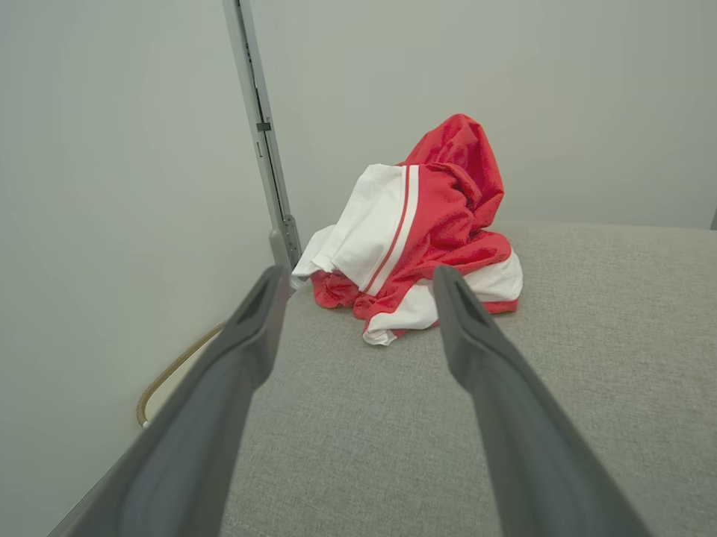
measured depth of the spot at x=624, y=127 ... 66.9 centimeters
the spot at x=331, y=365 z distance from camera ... 32.1 centimeters
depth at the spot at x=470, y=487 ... 22.8 centimeters
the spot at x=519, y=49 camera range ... 66.8 centimeters
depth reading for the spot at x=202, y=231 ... 68.9 centimeters
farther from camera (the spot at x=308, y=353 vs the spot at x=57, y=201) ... the spot at x=57, y=201
